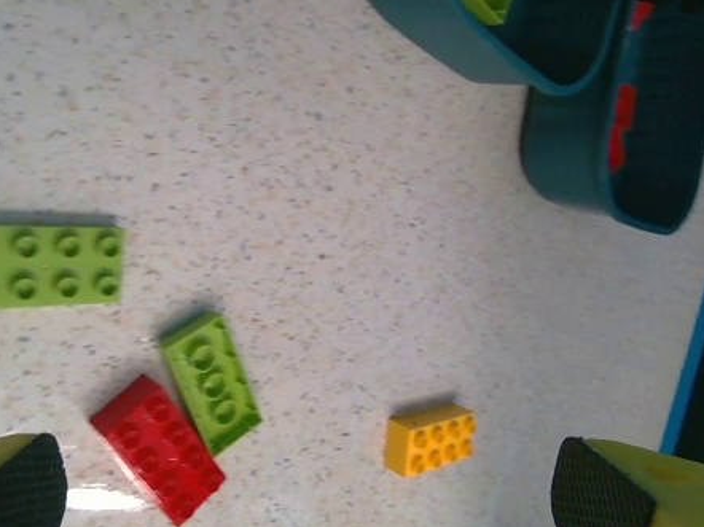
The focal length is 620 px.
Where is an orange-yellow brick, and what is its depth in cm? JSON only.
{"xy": [432, 440], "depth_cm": 38.4}
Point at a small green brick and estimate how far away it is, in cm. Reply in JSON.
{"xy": [7, 266], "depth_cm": 22.9}
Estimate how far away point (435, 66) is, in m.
0.370
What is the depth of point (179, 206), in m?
0.280
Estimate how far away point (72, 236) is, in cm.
24.0
